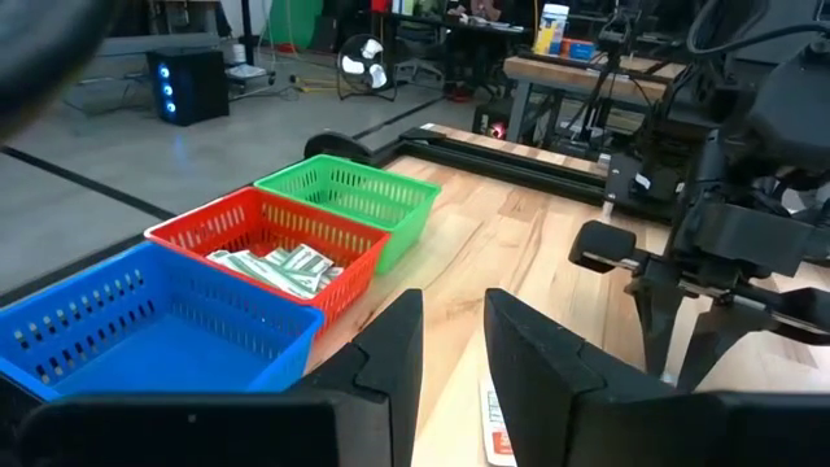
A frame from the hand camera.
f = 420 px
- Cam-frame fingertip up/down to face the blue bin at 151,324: down
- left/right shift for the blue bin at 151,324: left 0.204 m
